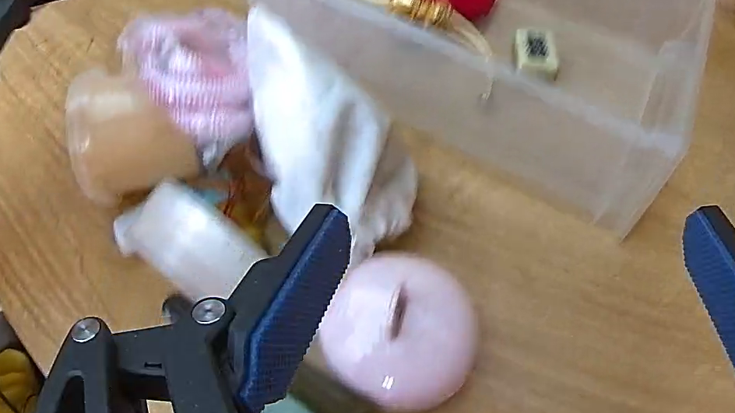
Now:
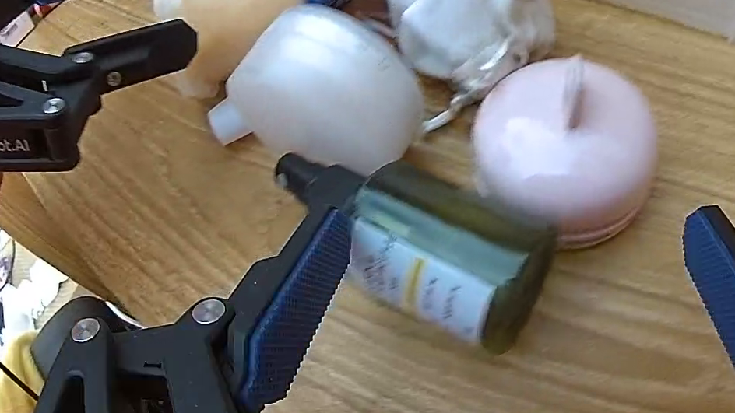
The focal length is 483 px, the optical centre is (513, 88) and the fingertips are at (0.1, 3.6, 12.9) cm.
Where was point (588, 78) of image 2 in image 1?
[414, 290]
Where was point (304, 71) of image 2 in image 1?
[177, 247]
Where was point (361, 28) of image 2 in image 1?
[226, 222]
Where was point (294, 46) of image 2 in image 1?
[171, 223]
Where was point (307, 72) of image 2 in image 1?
[179, 248]
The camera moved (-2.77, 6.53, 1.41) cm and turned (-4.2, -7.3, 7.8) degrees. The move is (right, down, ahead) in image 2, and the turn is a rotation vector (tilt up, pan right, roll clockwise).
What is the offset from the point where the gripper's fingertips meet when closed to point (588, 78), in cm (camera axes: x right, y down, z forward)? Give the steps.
In image 1: (414, 290)
Lens distortion: too large to triangulate
Depth ~ 15.4 cm
Right of the camera = (x - centre x) * depth / focal length = (588 - 513) * 15.4 / 483 = 2.4 cm
Down from the camera = (y - centre y) * depth / focal length = (78 - 88) * 15.4 / 483 = -0.3 cm
From the fingertips = (right, down, depth) - fingertips = (2.4, -0.3, 15.4) - (0.1, 3.6, 12.9) = (2.3, -3.9, 2.5) cm
Between the fingers? no
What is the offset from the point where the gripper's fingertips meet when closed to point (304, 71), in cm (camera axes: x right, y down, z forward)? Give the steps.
In image 1: (177, 247)
Lens distortion: too large to triangulate
Depth ~ 13.4 cm
Right of the camera ~ -6.2 cm
Down from the camera ~ -0.5 cm
From the fingertips = (right, down, depth) - fingertips = (-6.2, -0.5, 13.4) - (0.1, 3.6, 12.9) = (-6.3, -4.1, 0.5) cm
Between the fingers? no
